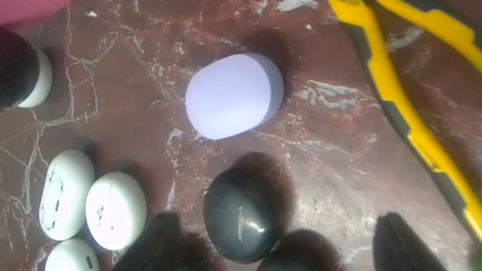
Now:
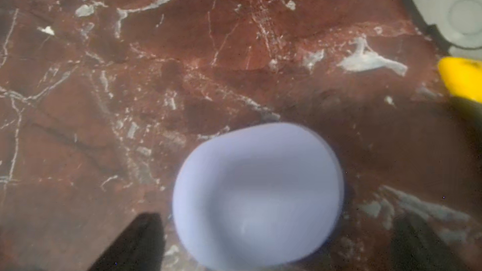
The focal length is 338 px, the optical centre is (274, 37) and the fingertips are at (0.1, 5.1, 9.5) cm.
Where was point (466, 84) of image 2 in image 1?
[340, 13]
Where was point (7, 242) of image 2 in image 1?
[105, 148]
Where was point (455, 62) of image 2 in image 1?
out of view
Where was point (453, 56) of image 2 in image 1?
out of view
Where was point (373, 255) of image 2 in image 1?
[306, 120]
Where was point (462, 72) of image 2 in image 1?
[337, 5]
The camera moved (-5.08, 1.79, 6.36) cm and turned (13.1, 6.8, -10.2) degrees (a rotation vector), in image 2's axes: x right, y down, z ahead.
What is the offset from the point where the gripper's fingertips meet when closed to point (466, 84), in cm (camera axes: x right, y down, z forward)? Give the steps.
In image 1: (340, 13)
Lens distortion: small
Corrected for the turn = (340, 13) rotated by (-13.1, -6.8, 10.2) degrees = (296, 99)
Parallax in x = 296 − 466 = -170 px
Pixels from centre = 296 − 274 = 22 px
Depth = (focal length × move right − pixels from centre × move ahead) / parallax = (338 × (-5.08) − 22 × 6.36) / (-170) = (-1717.04 − 139.92) / (-170) = -1856.96 / (-170) = 10.9 cm
Right of the camera = (x − centre x) × depth / focal length = (466 − 274) × 10.9 / 338 = 6.2 cm
Down from the camera = (y − centre y) × depth / focal length = (84 − 37) × 10.9 / 338 = 1.5 cm
From the fingertips = (right, down, depth) − fingertips = (6.2, 1.5, 10.9) − (0.1, 5.1, 9.5) = (6.1, -3.6, 1.4) cm
Between the fingers? no
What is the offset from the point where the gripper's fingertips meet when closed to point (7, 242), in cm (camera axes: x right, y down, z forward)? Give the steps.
In image 1: (105, 148)
Lens distortion: small
Corrected for the turn = (105, 148) rotated by (-13.1, -6.8, 10.2) degrees = (1, 212)
Parallax in y = 212 − 242 = -30 px
Pixels from centre = 212 − 37 = 175 px
Depth = (focal length × move down − pixels from centre × move ahead) / parallax = (338 × 1.79 − 175 × 6.36) / (-30) = (605.02 − 1113) / (-30) = -507.98 / (-30) = 16.9 cm
Right of the camera ≈ -13.4 cm
Down from the camera ≈ 9.7 cm
From the fingertips = (right, down, depth) − fingertips = (-13.4, 9.7, 16.9) − (0.1, 5.1, 9.5) = (-13.5, 4.6, 7.4) cm
Between the fingers? no
